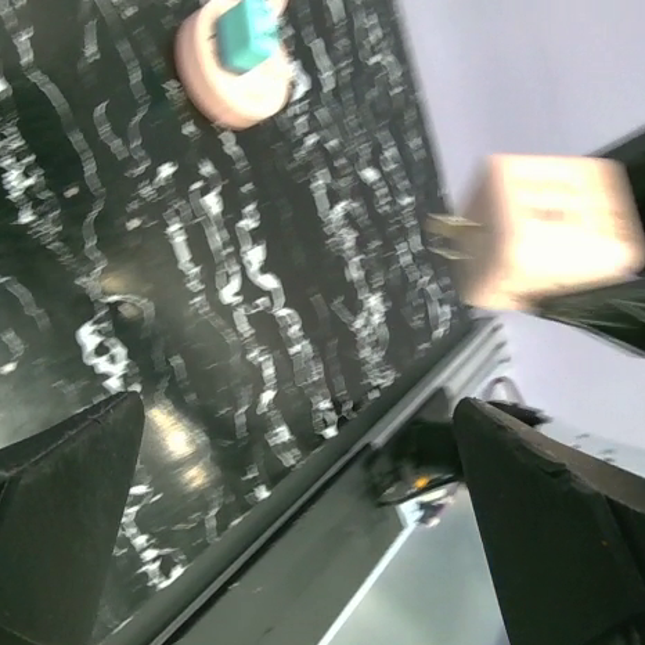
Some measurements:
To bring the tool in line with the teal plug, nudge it left.
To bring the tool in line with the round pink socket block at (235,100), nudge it left.
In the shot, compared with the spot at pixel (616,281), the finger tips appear lower.
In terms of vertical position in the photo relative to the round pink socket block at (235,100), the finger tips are further down.
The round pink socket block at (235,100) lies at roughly 44.7 cm from the camera.
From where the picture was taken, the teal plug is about 40.7 cm away.
